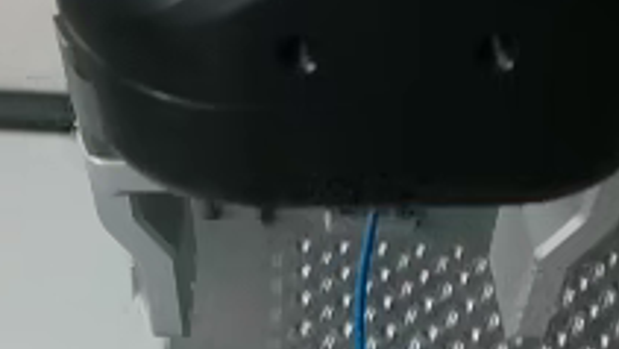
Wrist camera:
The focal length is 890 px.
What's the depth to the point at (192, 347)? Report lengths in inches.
15.6
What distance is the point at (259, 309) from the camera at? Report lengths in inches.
16.5
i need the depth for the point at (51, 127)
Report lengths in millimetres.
610
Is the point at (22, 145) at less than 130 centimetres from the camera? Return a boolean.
true
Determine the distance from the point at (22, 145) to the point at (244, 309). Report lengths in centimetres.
23.9
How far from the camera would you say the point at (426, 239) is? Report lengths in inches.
18.6
